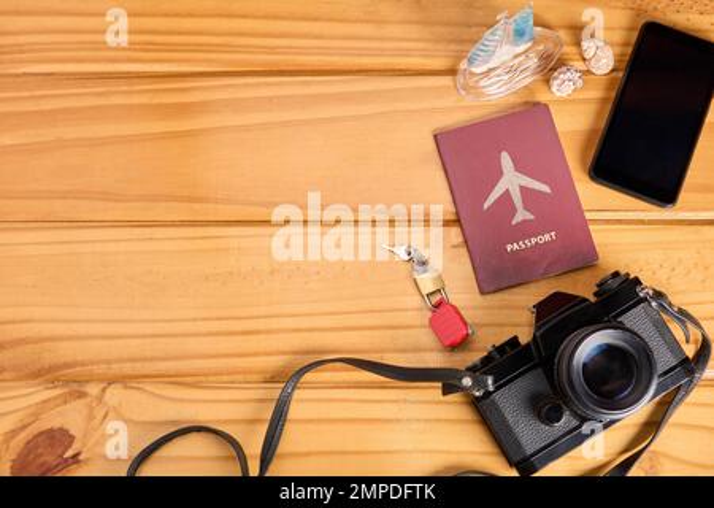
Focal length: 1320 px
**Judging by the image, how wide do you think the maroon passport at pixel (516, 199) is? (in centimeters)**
8.8 cm

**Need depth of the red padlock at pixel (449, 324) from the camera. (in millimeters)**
952 mm

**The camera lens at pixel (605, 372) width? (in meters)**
0.065 m

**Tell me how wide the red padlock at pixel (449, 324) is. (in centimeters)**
2.4 cm

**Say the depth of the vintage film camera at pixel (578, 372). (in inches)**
35.2 in

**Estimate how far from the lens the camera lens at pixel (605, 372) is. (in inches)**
35.7 in

